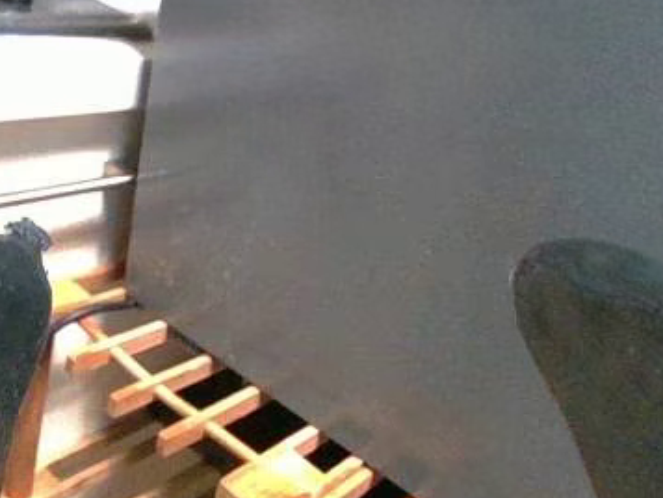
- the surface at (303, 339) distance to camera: 46.4 cm.
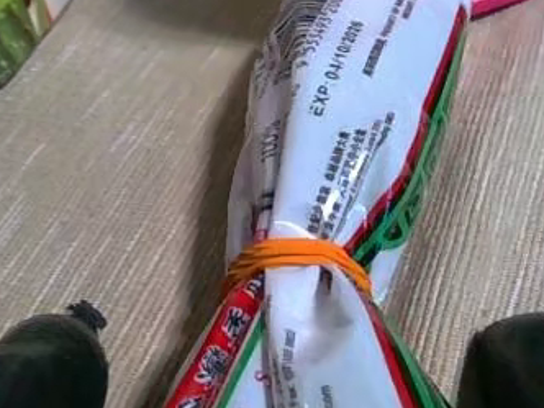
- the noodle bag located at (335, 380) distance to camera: 7.4 cm.
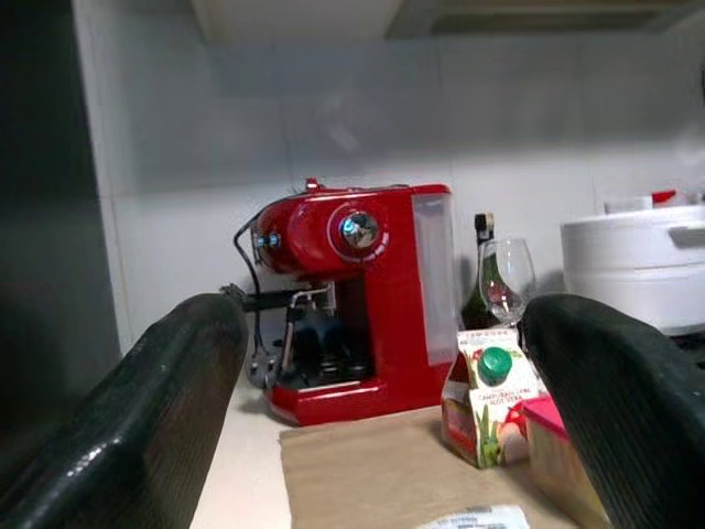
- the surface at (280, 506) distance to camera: 36.5 cm.
